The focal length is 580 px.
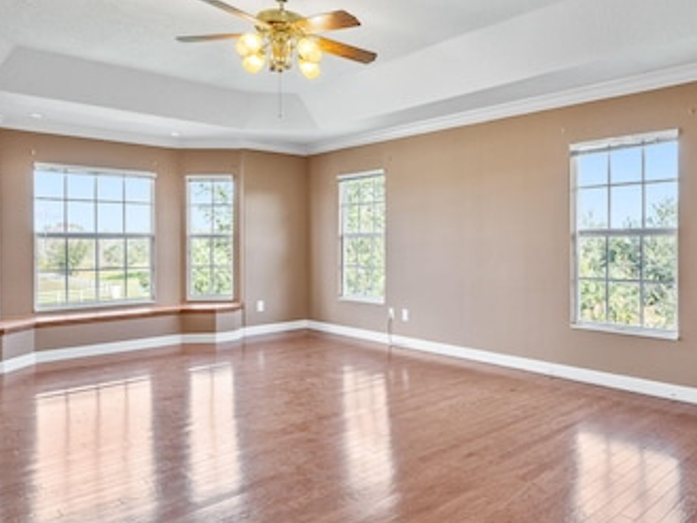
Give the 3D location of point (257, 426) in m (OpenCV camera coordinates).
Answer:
(-0.59, 1.14, 4.24)

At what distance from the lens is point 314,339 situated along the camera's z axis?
7.71 metres

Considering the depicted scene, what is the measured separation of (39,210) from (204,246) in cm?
182

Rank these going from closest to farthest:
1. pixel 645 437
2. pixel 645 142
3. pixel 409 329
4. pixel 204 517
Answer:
pixel 204 517, pixel 645 437, pixel 645 142, pixel 409 329

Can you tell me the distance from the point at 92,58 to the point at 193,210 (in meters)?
2.83

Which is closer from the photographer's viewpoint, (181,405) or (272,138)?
(181,405)

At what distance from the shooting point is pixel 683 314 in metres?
4.18

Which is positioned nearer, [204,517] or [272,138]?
[204,517]

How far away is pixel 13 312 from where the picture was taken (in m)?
6.94

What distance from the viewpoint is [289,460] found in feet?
11.7

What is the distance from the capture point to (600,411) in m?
4.11

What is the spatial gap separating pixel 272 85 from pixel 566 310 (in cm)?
373

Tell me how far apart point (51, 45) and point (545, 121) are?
4192 mm

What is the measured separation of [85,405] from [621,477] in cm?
403

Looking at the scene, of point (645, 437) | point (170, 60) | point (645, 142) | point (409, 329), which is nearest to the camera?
point (645, 437)

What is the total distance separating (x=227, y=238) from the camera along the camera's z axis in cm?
797

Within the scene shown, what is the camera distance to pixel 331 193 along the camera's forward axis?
796 cm

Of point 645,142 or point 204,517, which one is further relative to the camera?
point 645,142

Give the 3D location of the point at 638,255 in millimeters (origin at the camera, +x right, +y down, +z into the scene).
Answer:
(2430, -54, 4522)

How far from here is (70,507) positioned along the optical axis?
3.11 metres

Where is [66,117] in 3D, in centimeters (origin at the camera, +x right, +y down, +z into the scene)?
(-286, -152, 658)

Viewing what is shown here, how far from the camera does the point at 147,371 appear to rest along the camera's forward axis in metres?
6.18

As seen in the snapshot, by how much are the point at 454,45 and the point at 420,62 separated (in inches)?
19.4
